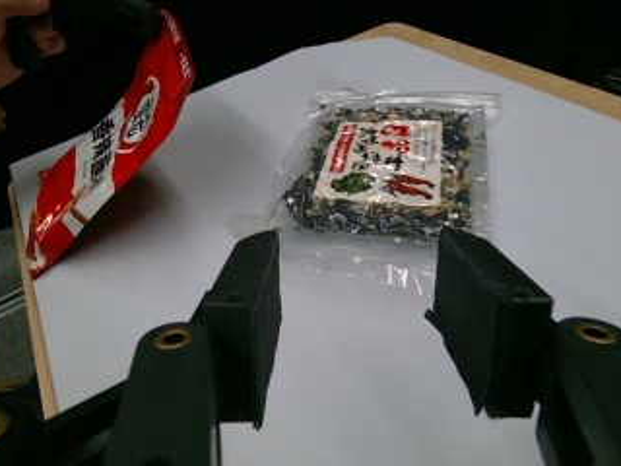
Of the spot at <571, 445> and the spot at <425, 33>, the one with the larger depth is the spot at <425, 33>.
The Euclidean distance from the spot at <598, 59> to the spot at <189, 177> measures 1.766 m.
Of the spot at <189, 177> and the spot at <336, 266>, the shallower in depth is the spot at <336, 266>.
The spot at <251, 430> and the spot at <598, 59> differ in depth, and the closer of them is the spot at <251, 430>.
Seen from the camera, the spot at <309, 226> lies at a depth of 0.325 m.
